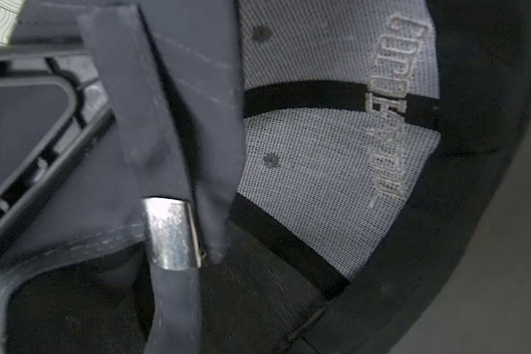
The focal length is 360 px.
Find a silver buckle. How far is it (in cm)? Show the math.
Position in the image: (171, 234)
Endpoints: (147, 235), (194, 231)
Size in pixels = √((194 - 147)² + (235 - 231)²) = 47 px
True size ≈ 1.3 cm
Depth = focal length · true size / size in pixels = 360 · 1.3 / 47 = 10.0 cm
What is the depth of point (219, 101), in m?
0.08
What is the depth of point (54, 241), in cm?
10.8
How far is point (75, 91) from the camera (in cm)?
9.2
